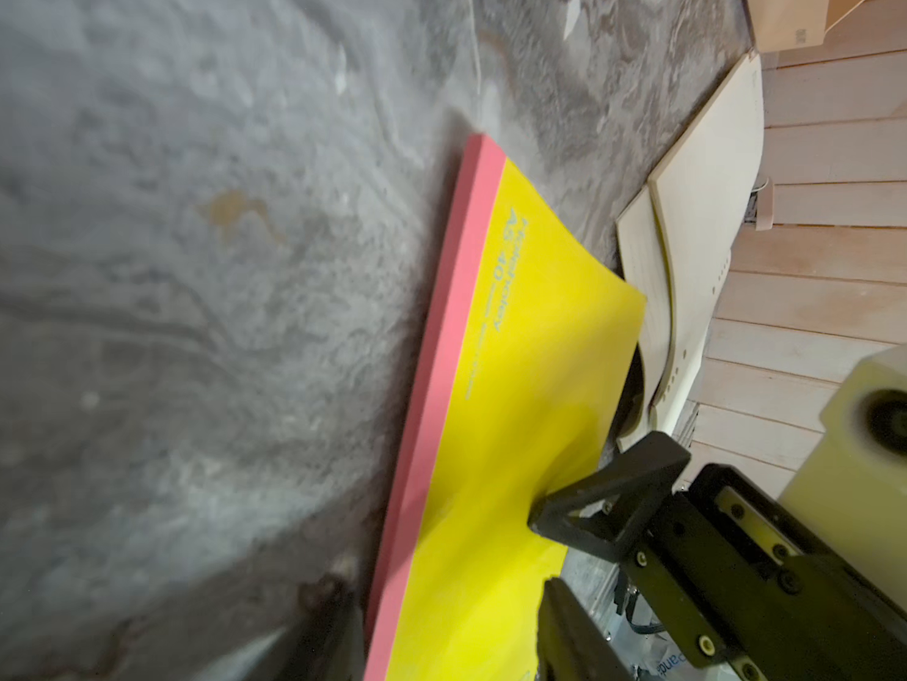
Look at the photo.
How far forward, along the gripper's axis, is the cover at (542, 371) from the tips of the jaws? (Unit: metres)

0.062

How far sideways must you move the gripper to be aligned with the cover at (542, 371)? (Unit: metres) Positive means right.

0.031

